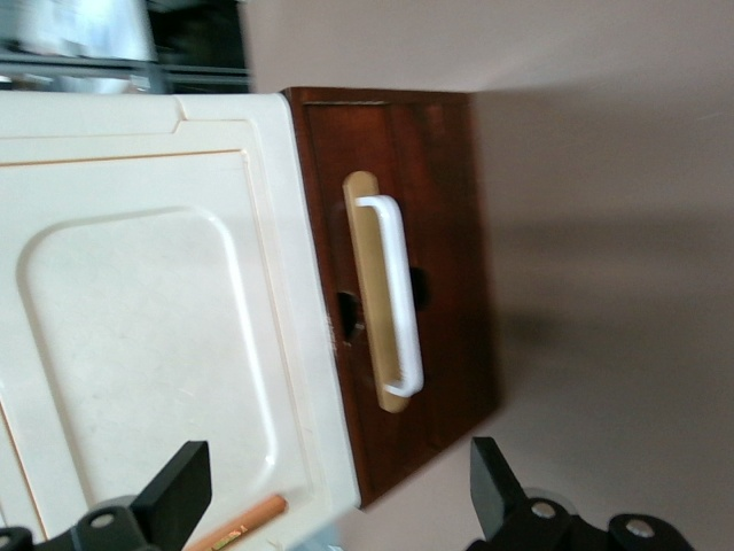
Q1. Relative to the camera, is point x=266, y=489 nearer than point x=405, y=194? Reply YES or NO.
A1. YES

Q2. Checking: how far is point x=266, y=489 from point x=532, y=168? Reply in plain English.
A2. Estimated: 0.345 m.

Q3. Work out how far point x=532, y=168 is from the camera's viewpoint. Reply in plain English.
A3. I'd say 0.396 m.

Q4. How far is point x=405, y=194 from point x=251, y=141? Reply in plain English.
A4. I get 0.140 m.

